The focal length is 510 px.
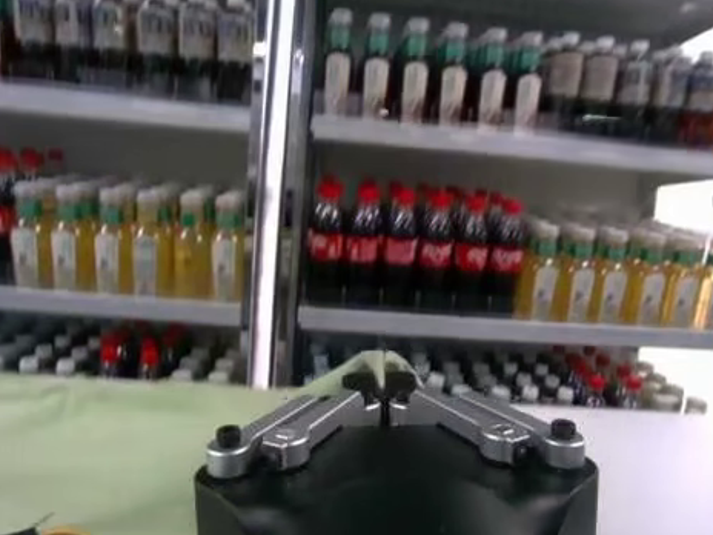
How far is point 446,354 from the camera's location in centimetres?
121.1

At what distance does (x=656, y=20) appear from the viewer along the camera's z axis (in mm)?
1148

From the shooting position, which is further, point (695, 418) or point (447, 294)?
point (447, 294)

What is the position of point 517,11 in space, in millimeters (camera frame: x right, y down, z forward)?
(369, -587, 1160)

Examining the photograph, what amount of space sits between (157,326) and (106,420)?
81.6cm

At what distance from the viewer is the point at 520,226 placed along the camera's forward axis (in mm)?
995

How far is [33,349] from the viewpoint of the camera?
108.5cm

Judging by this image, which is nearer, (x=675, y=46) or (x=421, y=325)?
(x=421, y=325)

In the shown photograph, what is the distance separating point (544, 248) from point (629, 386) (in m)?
0.343

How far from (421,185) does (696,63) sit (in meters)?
0.597

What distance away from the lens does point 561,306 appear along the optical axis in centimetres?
101.6

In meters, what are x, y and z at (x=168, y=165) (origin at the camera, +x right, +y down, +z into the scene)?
(-0.460, -0.250, 1.256)

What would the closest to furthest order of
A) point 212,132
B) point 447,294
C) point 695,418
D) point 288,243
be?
point 695,418
point 288,243
point 447,294
point 212,132

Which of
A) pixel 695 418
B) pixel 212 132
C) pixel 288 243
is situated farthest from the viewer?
pixel 212 132

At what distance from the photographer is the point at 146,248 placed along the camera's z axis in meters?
0.956

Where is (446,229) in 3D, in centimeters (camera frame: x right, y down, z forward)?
(17.5, -7.3, 98.7)

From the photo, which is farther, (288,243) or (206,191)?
(206,191)

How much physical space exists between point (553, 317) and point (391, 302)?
1.097ft

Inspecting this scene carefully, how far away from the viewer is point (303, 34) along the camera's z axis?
842 mm

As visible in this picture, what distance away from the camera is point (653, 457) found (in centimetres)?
39.1

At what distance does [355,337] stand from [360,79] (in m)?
0.577

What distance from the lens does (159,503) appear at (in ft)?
0.963

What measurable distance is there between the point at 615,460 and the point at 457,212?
26.46 inches
